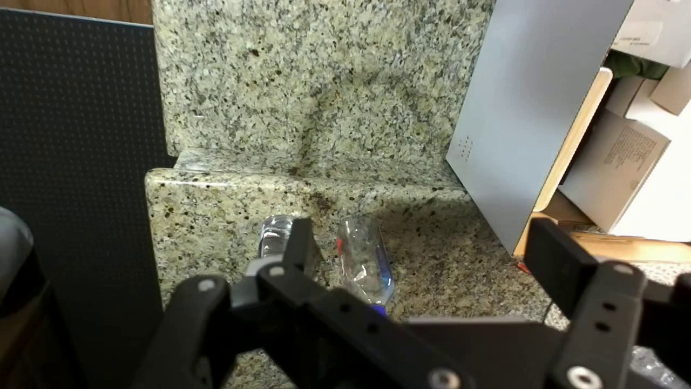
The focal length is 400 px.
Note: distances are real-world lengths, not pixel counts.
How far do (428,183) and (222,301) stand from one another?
1.794ft

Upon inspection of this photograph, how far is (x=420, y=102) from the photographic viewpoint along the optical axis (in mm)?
627

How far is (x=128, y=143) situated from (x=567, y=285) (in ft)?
5.39

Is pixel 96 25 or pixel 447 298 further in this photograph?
pixel 96 25

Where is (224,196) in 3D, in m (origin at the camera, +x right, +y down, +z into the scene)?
(-0.169, 0.002, 0.542)

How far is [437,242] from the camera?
24.84 inches

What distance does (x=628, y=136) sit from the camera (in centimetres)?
51.4

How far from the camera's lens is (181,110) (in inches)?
23.29

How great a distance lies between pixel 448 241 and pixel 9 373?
168.5cm

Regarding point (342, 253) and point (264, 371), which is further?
point (264, 371)

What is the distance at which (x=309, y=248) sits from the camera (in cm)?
13.5

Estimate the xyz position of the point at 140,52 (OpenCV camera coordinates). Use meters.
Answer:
(-0.700, -0.480, 1.333)

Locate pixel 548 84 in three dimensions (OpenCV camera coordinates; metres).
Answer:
(0.218, -0.121, 0.432)

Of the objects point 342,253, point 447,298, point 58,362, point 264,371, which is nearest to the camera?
point 342,253

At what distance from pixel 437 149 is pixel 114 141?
130.7 cm

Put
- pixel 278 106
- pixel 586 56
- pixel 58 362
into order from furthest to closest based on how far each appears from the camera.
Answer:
pixel 58 362 > pixel 278 106 > pixel 586 56

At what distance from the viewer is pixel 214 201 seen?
0.54 m

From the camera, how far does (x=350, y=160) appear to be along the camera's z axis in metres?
0.66

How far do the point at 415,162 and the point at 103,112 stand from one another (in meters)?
1.26

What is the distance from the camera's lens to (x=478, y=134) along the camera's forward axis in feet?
1.90

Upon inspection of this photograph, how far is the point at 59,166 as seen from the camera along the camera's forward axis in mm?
1496

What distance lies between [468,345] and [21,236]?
198.4cm

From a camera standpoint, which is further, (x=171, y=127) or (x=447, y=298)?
(x=447, y=298)
